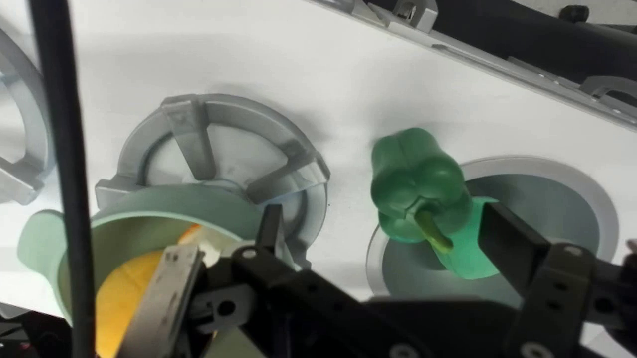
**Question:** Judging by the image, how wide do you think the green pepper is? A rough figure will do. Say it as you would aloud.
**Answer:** four centimetres

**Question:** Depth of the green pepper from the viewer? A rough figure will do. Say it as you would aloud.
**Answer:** seventeen centimetres

